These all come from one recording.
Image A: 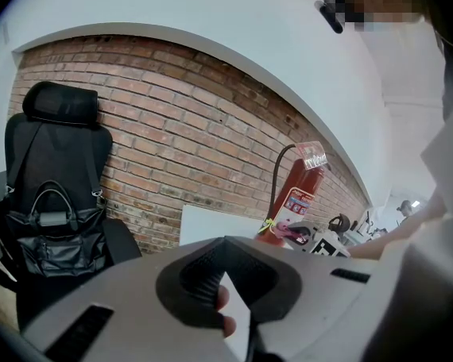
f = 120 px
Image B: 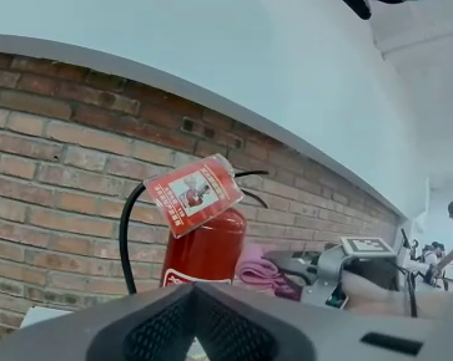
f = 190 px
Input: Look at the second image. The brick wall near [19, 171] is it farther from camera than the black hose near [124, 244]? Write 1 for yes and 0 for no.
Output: 1
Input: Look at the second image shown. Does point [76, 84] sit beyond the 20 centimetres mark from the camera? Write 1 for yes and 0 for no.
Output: 1
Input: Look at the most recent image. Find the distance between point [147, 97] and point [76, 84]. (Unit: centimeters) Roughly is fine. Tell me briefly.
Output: Straight-line distance, point [147, 97] to point [76, 84]: 21 centimetres.
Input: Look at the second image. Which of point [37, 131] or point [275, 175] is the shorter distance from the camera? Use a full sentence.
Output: The nearer to the camera, of point [37, 131] and point [275, 175], is point [37, 131].
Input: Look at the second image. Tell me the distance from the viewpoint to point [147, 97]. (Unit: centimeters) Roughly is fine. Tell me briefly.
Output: The picture puts point [147, 97] at a depth of 50 centimetres.
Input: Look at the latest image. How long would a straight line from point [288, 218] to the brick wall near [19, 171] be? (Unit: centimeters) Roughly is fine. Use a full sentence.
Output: The direct distance between point [288, 218] and the brick wall near [19, 171] works out to 98 centimetres.
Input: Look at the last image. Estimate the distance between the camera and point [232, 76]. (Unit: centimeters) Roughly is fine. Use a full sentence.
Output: From where the picture was taken, point [232, 76] is about 48 centimetres away.
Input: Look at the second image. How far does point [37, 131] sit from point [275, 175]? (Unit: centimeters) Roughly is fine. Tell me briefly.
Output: Straight-line distance, point [275, 175] to point [37, 131]: 82 centimetres.
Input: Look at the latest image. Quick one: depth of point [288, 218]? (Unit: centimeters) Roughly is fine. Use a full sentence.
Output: The estimated depth of point [288, 218] from the camera is 84 centimetres.
